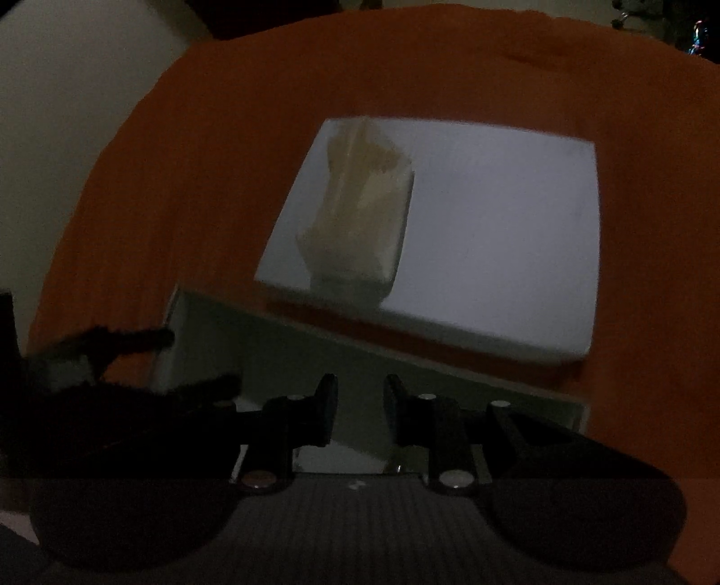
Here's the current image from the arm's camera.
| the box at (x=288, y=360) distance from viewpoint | 14 inches. |
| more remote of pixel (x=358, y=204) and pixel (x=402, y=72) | Pixel (x=402, y=72). |
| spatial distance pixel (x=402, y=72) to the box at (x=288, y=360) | 20 inches. |
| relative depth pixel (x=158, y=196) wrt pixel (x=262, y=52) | -4 inches. |
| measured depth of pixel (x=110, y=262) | 18 inches. |
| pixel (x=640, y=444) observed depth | 9 inches. |
